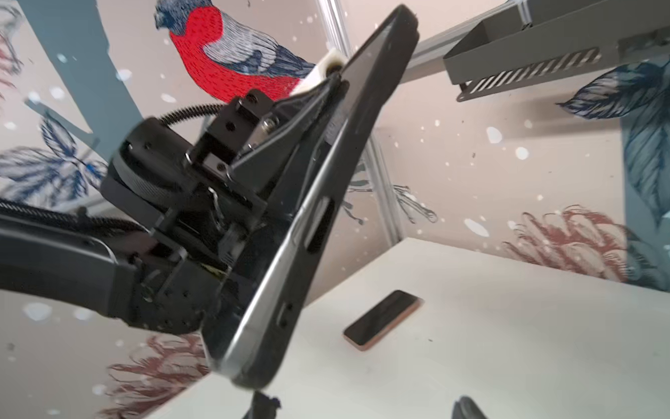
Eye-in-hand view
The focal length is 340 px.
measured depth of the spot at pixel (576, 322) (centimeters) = 46.1
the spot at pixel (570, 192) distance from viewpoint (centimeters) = 53.6
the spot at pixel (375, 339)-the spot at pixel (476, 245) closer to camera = spot at pixel (375, 339)
